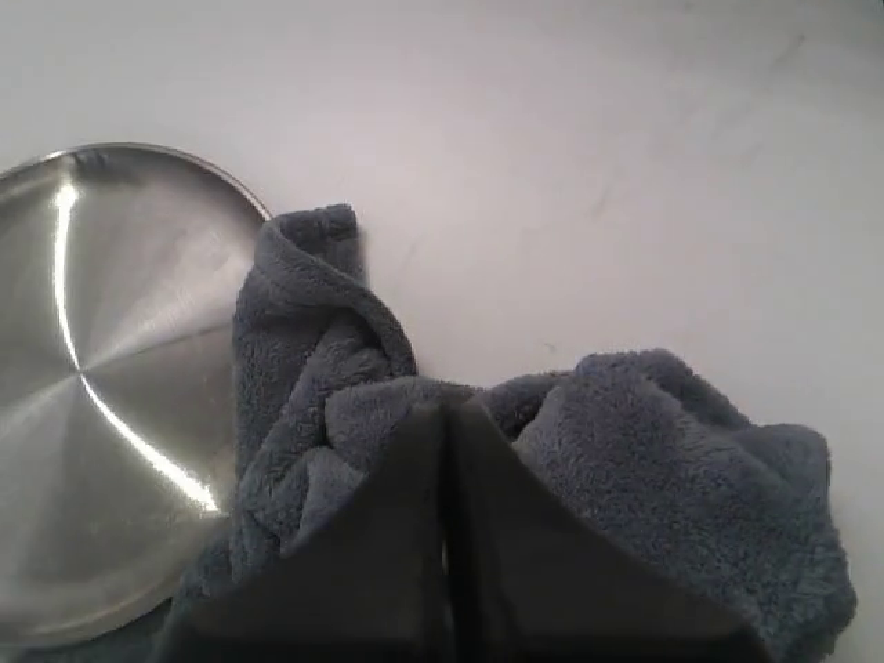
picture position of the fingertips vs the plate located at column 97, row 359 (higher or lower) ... lower
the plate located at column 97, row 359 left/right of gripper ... left
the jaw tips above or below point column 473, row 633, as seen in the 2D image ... above
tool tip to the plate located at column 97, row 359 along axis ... 9.0 in
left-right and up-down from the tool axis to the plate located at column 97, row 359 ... 7.2 in to the left, then 3.3 in down
